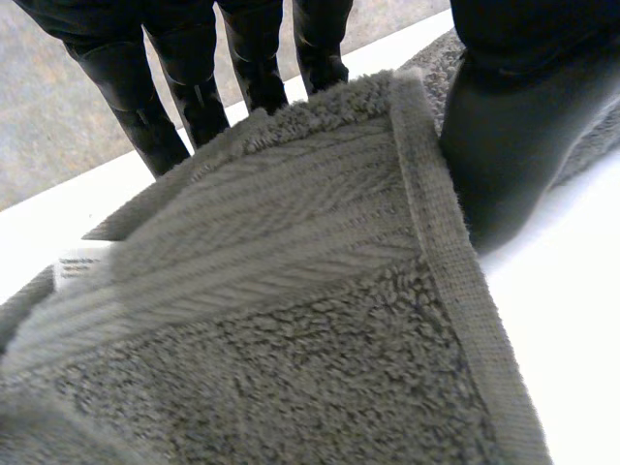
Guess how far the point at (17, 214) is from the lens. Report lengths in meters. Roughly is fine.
I'd estimate 0.55 m.
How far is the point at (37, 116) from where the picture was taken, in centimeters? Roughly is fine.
I'd say 57 cm.
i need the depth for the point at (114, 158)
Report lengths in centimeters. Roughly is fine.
Looks like 63 cm.
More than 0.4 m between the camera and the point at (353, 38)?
yes
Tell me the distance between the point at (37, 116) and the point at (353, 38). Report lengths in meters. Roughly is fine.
It's about 0.56 m.
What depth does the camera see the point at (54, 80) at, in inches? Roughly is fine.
Roughly 22 in.
